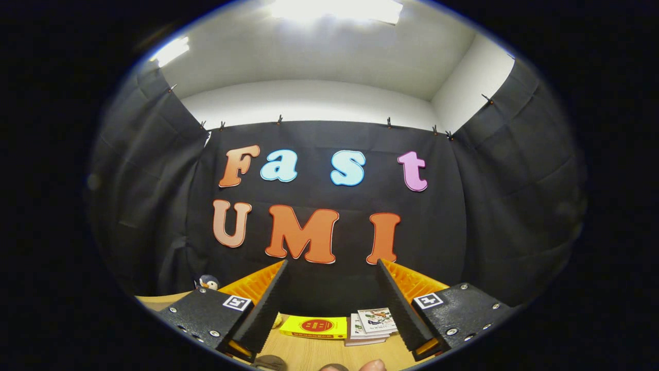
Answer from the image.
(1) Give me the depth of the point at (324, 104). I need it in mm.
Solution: That's 1810 mm.
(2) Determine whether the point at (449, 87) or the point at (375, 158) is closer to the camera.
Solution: The point at (375, 158), it seems.
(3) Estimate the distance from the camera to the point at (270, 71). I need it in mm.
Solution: I'd estimate 1731 mm.
